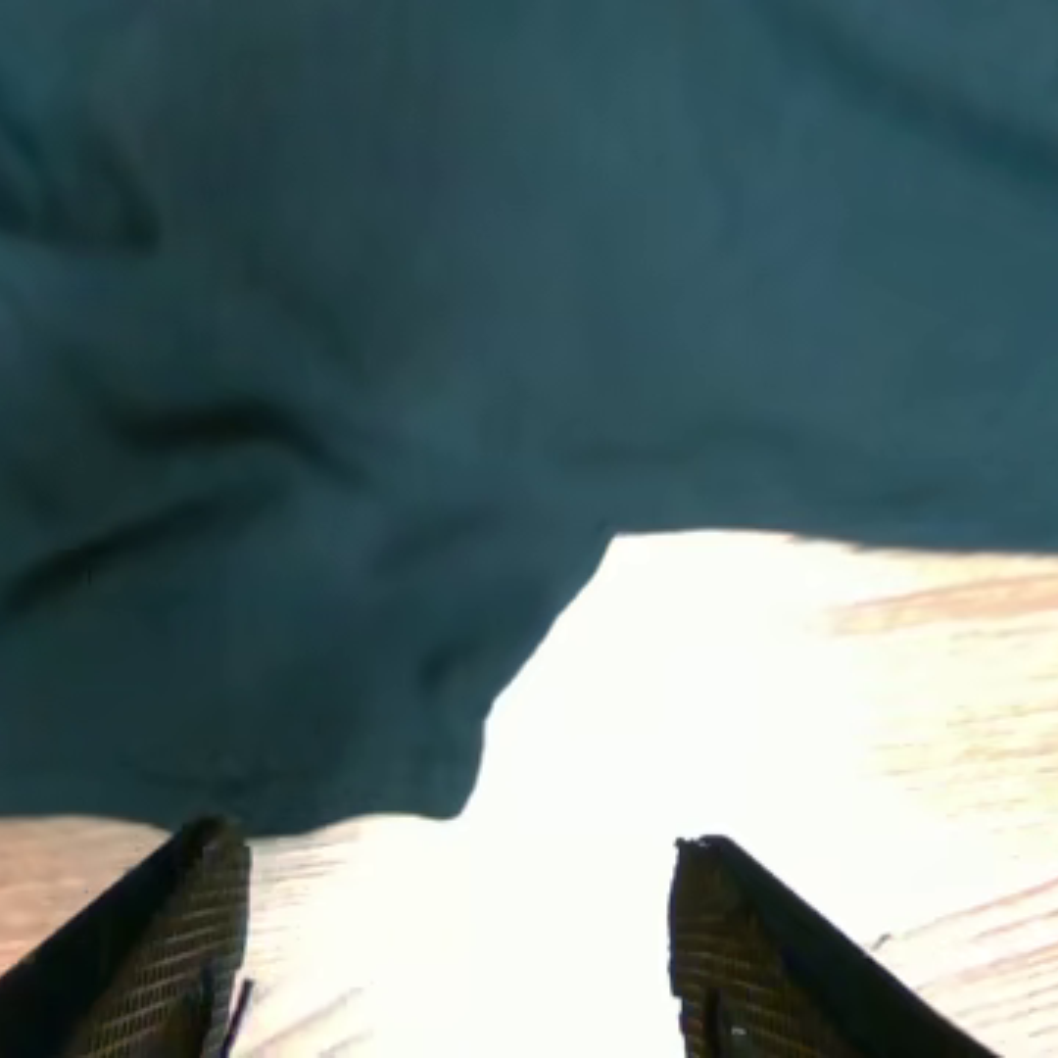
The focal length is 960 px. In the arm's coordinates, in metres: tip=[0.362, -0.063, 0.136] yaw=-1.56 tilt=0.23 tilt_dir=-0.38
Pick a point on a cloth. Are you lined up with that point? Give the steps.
Cloth: at (415, 292)
Spot straight below the gripper: (411, 528)
Gap right in the picture ≈ 0.002 m
Gap up in the picture ≈ 0.056 m
Picture right, in the arm's axes = (cos(yaw), sin(yaw)) = (cos(-1.56), sin(-1.56)) = (0.011, -1.000)
Picture up, in the arm's axes = (-sin(yaw), cos(yaw)) = (1.000, 0.011)
Move = gap right × picture right + gap up × picture up = 0.002 × (0.011, -1.000) + 0.056 × (1.000, 0.011) = (0.056, -0.001) m
New position = tip + move = (0.362, -0.063) + (0.056, -0.001) = (0.418, -0.064) m
Distance to move = √(0.056² + (-0.001)²) = 0.056 m
Lined up (within 0.02 m)? 0.056 ≥ 0.02, so no
